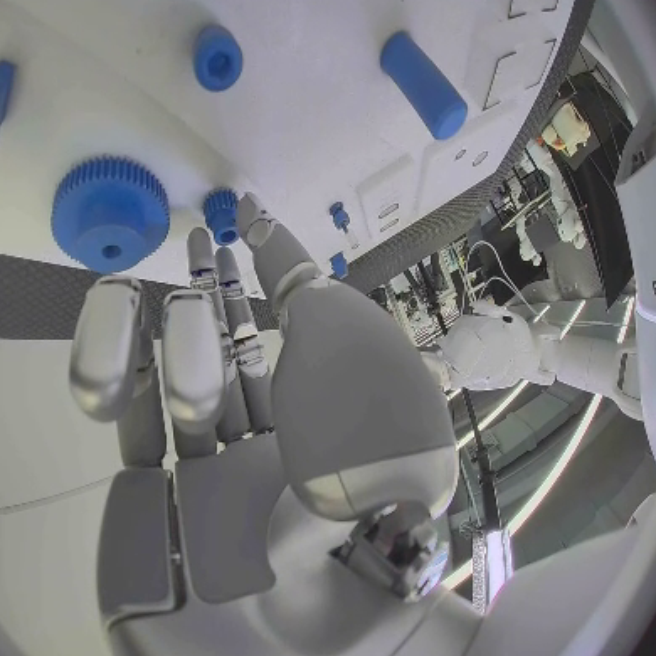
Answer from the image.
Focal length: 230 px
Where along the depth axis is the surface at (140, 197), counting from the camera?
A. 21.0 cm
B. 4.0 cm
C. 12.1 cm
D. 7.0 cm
D.
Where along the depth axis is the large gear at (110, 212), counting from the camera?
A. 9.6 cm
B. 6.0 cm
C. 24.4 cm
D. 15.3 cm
B.
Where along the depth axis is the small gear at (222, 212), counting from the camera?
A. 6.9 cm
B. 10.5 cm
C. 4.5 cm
B.
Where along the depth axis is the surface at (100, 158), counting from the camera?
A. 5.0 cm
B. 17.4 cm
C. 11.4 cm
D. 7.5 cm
A.
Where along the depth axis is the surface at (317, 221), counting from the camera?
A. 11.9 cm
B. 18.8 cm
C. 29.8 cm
B.
